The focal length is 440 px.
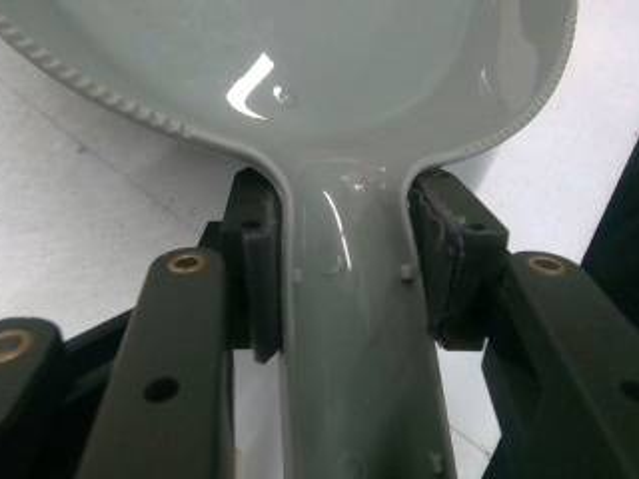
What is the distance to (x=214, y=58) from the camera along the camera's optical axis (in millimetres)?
116

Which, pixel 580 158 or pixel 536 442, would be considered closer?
pixel 536 442

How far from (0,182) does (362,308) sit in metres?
0.105

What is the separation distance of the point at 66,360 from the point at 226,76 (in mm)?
83

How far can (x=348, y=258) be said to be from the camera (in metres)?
0.090

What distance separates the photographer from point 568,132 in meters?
0.177

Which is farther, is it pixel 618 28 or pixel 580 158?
pixel 618 28

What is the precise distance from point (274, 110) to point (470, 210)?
0.202ft

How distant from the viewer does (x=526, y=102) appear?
0.116 meters

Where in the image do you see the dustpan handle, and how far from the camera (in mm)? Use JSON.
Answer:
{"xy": [354, 330], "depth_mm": 85}

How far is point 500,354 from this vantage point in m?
0.079

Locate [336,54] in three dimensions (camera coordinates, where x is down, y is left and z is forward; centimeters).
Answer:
(-5.6, -0.5, 13.1)

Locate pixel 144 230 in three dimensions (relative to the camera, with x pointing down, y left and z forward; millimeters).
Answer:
(-3, 50, 124)

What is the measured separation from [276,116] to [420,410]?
0.269 ft

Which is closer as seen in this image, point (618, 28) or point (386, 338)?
point (386, 338)

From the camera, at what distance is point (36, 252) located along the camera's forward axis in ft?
0.378

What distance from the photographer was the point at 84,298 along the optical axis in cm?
11.6

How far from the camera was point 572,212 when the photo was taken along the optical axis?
0.168 meters
